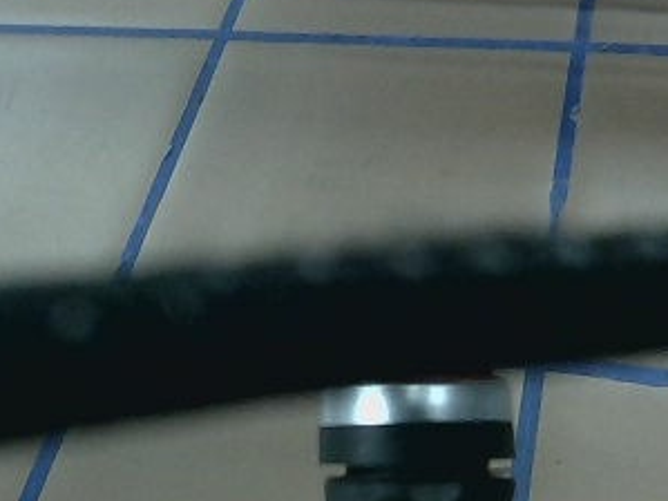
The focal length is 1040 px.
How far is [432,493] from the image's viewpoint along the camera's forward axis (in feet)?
0.464

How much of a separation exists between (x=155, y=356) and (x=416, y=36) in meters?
0.618

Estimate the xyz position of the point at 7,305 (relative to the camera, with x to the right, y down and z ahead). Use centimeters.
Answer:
(-3.0, 0.5, 9.7)

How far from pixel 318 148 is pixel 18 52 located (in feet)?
0.813

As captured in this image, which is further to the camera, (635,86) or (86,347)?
(635,86)

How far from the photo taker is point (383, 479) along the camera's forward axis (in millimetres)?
142

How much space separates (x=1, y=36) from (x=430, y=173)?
345 mm

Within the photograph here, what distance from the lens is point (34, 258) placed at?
619 millimetres

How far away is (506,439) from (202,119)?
1.802 feet

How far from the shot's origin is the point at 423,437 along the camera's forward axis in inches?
5.63

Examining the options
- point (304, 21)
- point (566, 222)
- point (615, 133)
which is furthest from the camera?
point (304, 21)

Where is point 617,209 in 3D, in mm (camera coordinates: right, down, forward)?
(158, -23, 578)

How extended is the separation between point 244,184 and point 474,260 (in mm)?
525

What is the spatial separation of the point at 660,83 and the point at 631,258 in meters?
0.553

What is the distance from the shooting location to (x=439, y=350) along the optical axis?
112 mm

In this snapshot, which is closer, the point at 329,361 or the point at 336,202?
the point at 329,361

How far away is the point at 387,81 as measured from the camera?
67.0 cm

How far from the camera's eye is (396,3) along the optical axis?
71.9 centimetres

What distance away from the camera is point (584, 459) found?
484 mm

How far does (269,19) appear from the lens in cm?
72.7

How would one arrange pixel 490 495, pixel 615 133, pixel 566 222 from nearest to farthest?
pixel 490 495
pixel 566 222
pixel 615 133

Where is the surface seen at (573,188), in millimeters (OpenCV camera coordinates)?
(136, -35, 593)

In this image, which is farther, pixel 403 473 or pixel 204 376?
pixel 403 473
